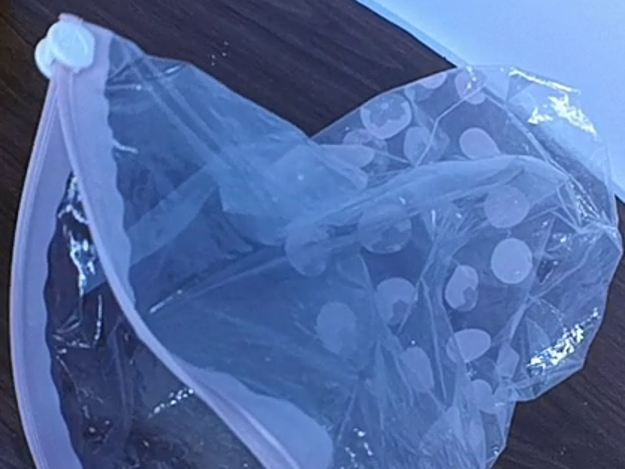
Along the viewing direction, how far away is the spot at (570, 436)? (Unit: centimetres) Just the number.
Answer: 30.2
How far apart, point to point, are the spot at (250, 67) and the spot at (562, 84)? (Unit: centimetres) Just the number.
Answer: 27.4
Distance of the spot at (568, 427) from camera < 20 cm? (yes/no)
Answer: No.
